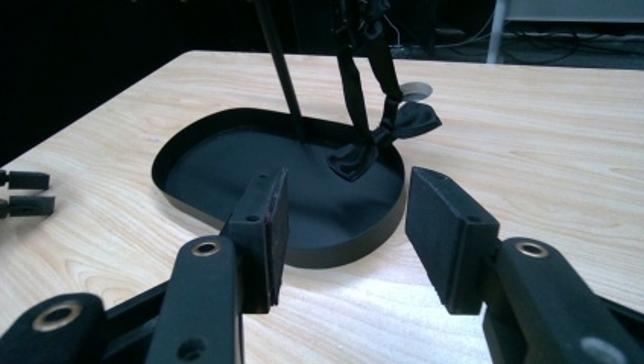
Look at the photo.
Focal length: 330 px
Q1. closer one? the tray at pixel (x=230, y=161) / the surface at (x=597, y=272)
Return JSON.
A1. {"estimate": "surface at (x=597, y=272)"}

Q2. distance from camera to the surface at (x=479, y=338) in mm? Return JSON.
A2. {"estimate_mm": 207}

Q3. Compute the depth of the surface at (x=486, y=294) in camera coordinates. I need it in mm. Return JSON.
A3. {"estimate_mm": 73}

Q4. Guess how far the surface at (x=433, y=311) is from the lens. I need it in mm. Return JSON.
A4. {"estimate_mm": 224}

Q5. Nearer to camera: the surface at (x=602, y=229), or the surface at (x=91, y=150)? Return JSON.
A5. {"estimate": "surface at (x=602, y=229)"}

